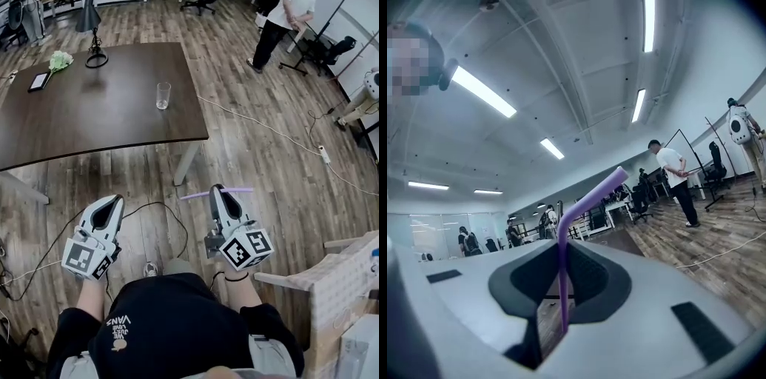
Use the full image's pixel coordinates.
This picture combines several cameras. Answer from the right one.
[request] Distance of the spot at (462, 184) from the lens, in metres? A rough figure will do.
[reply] ~3.42 m
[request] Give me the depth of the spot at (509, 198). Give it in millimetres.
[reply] ~5551 mm
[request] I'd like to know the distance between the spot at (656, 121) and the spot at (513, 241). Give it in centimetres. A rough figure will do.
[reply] ~749 cm
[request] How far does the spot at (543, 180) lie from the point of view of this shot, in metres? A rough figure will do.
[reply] ~5.06 m
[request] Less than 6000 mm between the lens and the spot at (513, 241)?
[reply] yes
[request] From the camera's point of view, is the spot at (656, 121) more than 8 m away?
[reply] no
